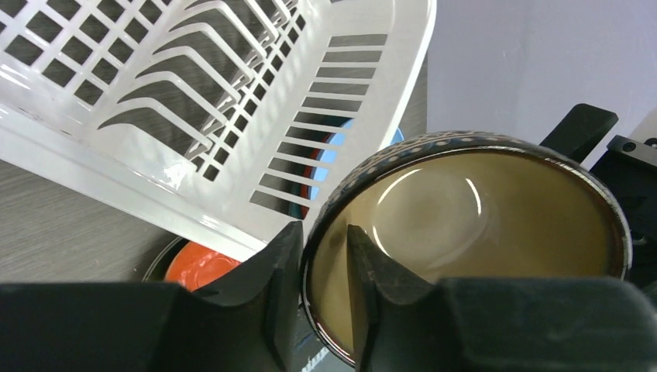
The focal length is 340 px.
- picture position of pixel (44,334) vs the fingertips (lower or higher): lower
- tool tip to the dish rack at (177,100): 21.9 centimetres
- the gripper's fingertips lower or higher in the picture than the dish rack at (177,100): lower
